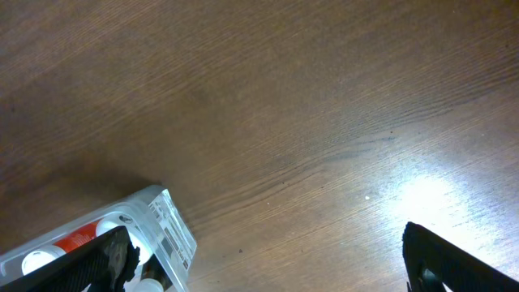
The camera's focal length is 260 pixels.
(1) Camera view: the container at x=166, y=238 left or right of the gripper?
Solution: From the hand's current position, the container at x=166, y=238 is to the left.
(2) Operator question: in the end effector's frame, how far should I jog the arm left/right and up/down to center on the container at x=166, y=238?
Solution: In gripper coordinates, pointing the fingers straight at the container at x=166, y=238 calls for a shift of 10.2 centimetres left and 14.5 centimetres down.
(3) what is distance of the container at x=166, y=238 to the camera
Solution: In camera coordinates, the container at x=166, y=238 has a depth of 29.2 centimetres.
